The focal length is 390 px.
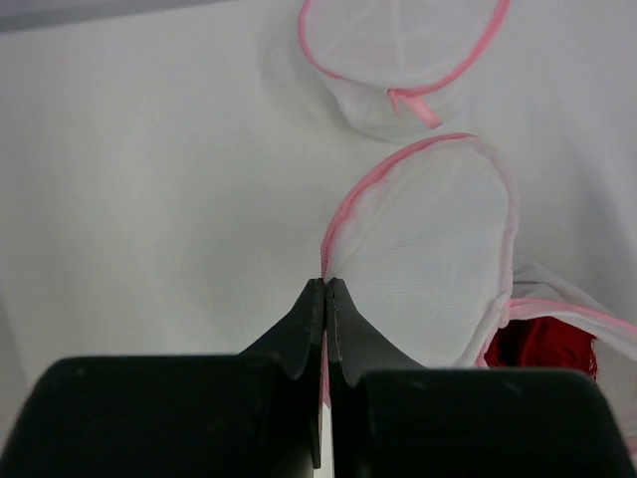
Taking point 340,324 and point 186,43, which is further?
point 186,43

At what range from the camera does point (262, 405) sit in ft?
0.118

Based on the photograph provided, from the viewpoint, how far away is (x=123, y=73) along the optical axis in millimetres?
373

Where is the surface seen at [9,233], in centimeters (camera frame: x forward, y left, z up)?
(33.1, 27.1, 0.5)

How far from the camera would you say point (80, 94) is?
363 mm

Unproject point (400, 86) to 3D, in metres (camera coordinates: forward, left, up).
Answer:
(0.293, -0.058, 0.116)

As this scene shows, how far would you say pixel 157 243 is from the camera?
1.147ft

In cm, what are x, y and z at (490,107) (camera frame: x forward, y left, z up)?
(43.3, -18.7, 14.9)

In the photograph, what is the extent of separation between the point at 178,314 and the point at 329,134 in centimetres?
22.5

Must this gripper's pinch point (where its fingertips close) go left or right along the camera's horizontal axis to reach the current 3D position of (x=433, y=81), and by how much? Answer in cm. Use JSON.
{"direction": "right", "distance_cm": 8.2}

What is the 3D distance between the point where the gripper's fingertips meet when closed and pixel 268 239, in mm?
224

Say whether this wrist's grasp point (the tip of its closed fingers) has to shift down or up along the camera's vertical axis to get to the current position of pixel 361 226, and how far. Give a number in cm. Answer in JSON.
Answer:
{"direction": "up", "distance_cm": 2.5}

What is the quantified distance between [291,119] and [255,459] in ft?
1.269

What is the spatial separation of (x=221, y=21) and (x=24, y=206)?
0.851 ft

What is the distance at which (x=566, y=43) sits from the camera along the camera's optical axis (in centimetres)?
46.9

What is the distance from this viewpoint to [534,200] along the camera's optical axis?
421 mm

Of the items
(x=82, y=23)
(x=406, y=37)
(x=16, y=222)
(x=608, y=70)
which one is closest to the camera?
(x=406, y=37)

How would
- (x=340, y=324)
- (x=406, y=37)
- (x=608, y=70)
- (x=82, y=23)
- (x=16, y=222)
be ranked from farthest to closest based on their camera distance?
1. (x=608, y=70)
2. (x=82, y=23)
3. (x=16, y=222)
4. (x=406, y=37)
5. (x=340, y=324)

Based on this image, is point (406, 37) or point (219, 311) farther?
point (219, 311)

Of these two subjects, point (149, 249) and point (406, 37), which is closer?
point (406, 37)

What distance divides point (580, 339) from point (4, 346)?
0.491 metres

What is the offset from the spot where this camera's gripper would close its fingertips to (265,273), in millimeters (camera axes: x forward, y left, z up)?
(211, 55, -12)

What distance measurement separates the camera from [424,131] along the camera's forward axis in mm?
393

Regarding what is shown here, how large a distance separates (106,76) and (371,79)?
10.20 inches

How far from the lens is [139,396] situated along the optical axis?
1.27 inches

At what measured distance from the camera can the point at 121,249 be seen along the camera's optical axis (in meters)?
0.344

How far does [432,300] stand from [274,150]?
0.251 m
